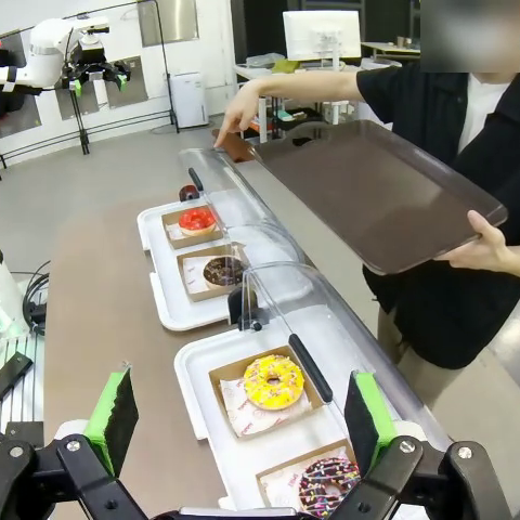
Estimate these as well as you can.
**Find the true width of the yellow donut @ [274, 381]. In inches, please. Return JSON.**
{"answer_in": 3.6}

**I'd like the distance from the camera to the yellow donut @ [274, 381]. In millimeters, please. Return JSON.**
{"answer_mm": 603}

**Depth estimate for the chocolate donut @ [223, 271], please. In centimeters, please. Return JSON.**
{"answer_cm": 79.7}

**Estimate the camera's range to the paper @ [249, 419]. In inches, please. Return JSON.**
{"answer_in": 22.2}

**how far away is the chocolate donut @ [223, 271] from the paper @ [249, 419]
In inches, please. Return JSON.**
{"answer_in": 12.7}

